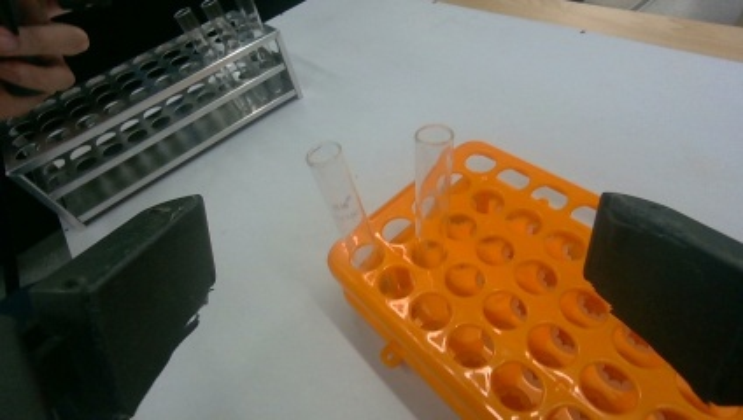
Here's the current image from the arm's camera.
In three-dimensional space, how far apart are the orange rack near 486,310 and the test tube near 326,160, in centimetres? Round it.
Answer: 10 centimetres
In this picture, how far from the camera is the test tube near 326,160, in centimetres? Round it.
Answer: 15 centimetres
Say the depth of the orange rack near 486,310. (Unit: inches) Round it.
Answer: 7 inches
